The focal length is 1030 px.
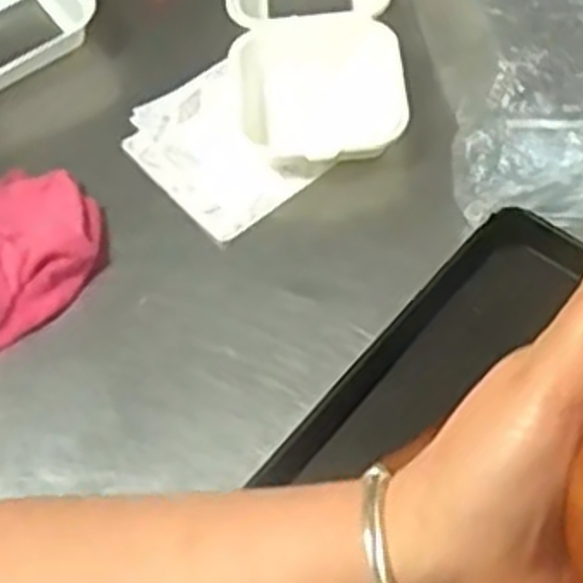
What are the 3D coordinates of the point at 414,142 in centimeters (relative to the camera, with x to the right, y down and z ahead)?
(9.9, -12.0, 81.9)

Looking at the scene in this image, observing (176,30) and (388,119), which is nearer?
(388,119)

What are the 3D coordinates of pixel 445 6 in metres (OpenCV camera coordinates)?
(0.126, -0.234, 0.825)

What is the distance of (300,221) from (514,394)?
53.6 centimetres

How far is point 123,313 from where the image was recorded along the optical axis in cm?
82.3

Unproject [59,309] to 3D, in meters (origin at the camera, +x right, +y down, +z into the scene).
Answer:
(-0.176, 0.013, 0.816)

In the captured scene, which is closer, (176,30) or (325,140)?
(325,140)

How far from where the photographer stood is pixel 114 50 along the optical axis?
0.952 m

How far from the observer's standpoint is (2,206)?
2.577ft

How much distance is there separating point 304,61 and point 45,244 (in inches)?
9.93

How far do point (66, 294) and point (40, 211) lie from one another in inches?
2.68

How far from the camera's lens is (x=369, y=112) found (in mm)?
819

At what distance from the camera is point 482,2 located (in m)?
0.809

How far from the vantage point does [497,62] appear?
78.0cm

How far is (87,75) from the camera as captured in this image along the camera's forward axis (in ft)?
3.081

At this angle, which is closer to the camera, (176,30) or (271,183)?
(271,183)

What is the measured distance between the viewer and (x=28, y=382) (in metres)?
0.801

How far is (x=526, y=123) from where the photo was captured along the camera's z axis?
2.591ft

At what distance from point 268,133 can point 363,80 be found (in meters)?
0.088

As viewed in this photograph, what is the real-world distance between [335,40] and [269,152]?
0.378 ft

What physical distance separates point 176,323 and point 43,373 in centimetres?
10.4
